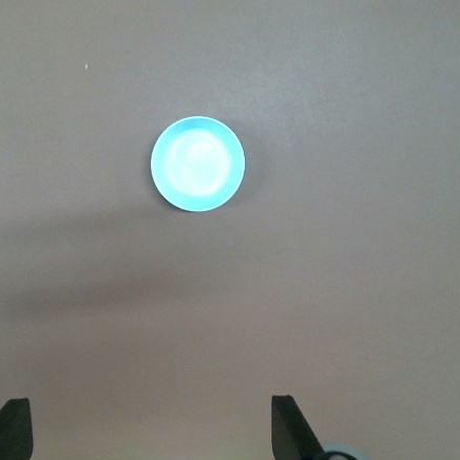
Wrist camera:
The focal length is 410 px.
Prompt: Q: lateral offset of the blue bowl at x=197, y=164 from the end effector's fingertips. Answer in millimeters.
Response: right: 41 mm

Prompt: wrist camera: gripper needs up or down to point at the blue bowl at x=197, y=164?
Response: up

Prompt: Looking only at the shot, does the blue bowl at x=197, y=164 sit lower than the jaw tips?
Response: no

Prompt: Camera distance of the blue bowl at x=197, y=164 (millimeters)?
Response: approximately 563 mm

